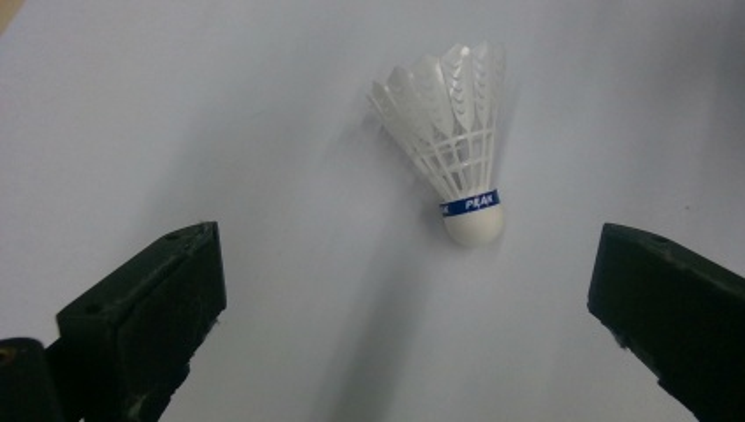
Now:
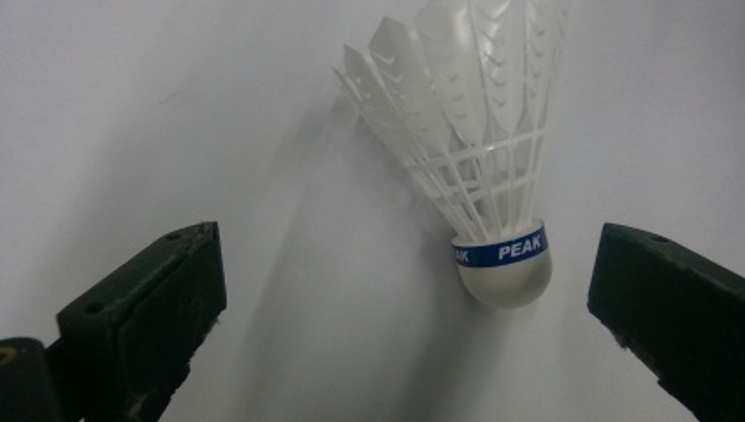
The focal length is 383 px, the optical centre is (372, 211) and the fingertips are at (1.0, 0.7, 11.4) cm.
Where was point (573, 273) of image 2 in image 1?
[529, 226]
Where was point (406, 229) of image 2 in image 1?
[411, 200]
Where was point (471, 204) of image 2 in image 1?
[448, 175]
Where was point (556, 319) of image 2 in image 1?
[513, 258]
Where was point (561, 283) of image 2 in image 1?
[517, 236]
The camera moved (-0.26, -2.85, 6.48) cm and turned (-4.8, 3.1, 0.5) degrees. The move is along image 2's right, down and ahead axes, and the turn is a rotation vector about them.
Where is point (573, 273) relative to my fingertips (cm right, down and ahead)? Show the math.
Match in image 1: (529, 226)
Lens distortion: small
Corrected for the turn = (529, 226) rotated by (4.8, -3.1, -0.5) degrees = (505, 193)
Shift in y = 193 - 273 = -80 px
Pixels from centre = 193 - 211 = -18 px
Depth = (focal length * move down - pixels from centre * move ahead) / shift = (383 * (-2.85) - (-18) * 6.48) / (-80) = (-1091.55 - (-116.64)) / (-80) = -974.91 / (-80) = 12.2 cm
Right of the camera = (x - centre x) * depth / focal length = (573 - 372) * 12.2 / 383 = 6.4 cm
Down from the camera = (y - centre y) * depth / focal length = (273 - 211) * 12.2 / 383 = 2.0 cm
From the fingertips = (right, down, depth) - fingertips = (6.4, 2.0, 12.2) - (1.0, 0.7, 11.4) = (5.4, 1.3, 0.8) cm
Between the fingers? no
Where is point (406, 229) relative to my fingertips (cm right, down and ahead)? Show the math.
Match in image 1: (411, 200)
Lens distortion: small
Corrected for the turn = (411, 200) rotated by (4.8, -3.1, -0.5) degrees = (390, 168)
Shift in y = 168 - 229 = -61 px
Pixels from centre = 168 - 211 = -43 px
Depth = (focal length * move down - pixels from centre * move ahead) / shift = (383 * (-2.85) - (-43) * 6.48) / (-61) = (-1091.55 - (-278.64)) / (-61) = -812.91 / (-61) = 13.3 cm
Right of the camera = (x - centre x) * depth / focal length = (406 - 372) * 13.3 / 383 = 1.2 cm
Down from the camera = (y - centre y) * depth / focal length = (229 - 211) * 13.3 / 383 = 0.6 cm
From the fingertips = (right, down, depth) - fingertips = (1.2, 0.6, 13.3) - (1.0, 0.7, 11.4) = (0.2, -0.1, 1.9) cm
Between the fingers? no
